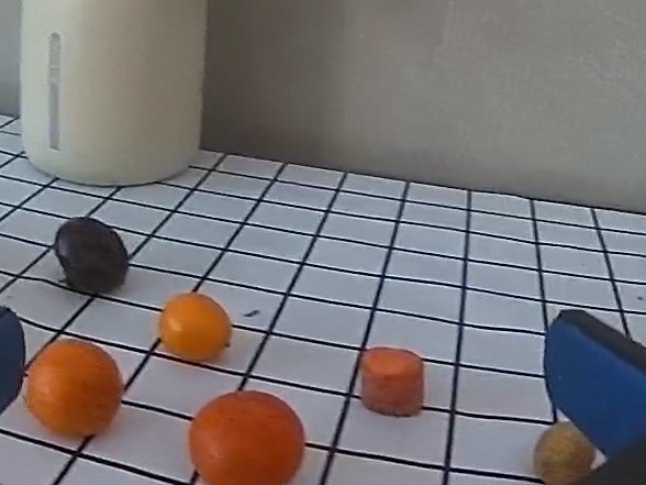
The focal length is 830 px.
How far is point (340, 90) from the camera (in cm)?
64.9
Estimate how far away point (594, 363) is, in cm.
11.6
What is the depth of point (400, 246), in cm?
51.0
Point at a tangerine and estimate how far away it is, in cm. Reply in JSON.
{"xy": [248, 440], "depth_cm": 27.7}
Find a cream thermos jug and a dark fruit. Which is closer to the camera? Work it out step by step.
Cream thermos jug: pixel (114, 3), depth ≈ 52.6 cm
Dark fruit: pixel (89, 251), depth ≈ 41.4 cm
Comparison: 41.4 < 52.6
Answer: dark fruit
